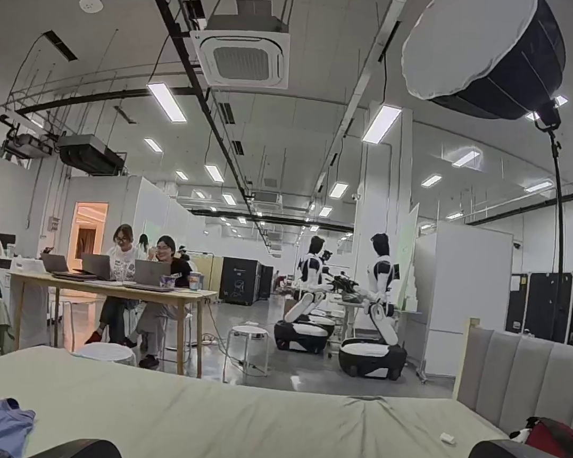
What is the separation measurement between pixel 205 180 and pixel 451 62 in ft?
27.133

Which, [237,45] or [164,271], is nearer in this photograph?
[164,271]

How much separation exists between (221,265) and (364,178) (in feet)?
13.660

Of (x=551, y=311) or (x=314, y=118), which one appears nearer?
(x=551, y=311)

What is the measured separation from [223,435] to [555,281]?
14.607 ft

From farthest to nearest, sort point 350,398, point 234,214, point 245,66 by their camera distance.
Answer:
point 234,214, point 245,66, point 350,398

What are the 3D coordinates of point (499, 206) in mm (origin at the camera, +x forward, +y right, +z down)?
(7099, 5849, -918)

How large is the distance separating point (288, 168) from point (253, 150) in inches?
43.65

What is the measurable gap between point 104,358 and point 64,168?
25.088 ft

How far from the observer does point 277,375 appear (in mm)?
2651

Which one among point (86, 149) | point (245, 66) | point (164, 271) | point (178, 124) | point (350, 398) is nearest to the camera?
point (350, 398)

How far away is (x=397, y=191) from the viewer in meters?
6.248

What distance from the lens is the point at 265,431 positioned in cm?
72.8

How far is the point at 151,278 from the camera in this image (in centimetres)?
221.5

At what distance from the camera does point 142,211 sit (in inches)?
271.36

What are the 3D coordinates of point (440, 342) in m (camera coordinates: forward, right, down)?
(2.858, 1.695, 1.184)

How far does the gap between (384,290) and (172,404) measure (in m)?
2.557

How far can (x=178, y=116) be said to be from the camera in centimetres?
472.7

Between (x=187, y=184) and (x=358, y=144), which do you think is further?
(x=187, y=184)

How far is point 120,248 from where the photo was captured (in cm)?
277.8

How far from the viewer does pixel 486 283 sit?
289.1 centimetres

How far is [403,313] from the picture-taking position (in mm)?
3595

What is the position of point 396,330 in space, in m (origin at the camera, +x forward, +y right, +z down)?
(3.248, 1.295, 1.157)
